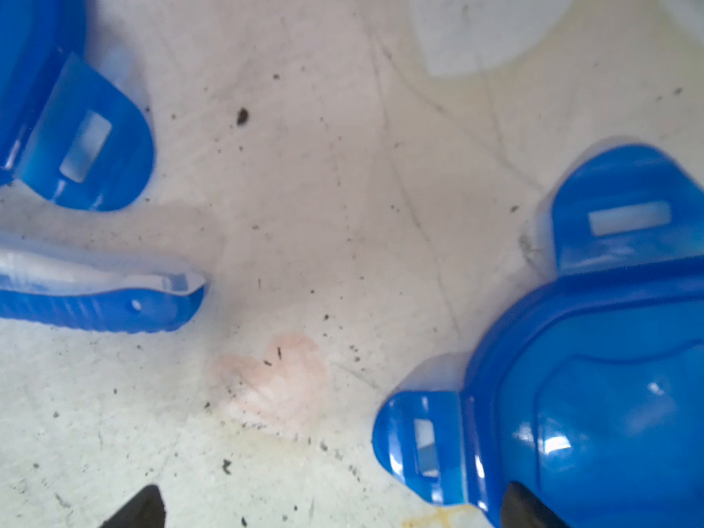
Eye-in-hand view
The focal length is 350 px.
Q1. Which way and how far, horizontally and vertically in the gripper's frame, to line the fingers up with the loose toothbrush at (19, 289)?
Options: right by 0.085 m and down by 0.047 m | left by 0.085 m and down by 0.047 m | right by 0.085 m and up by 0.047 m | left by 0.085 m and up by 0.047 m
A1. left by 0.085 m and up by 0.047 m

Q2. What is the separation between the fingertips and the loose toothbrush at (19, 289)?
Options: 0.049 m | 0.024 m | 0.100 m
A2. 0.100 m

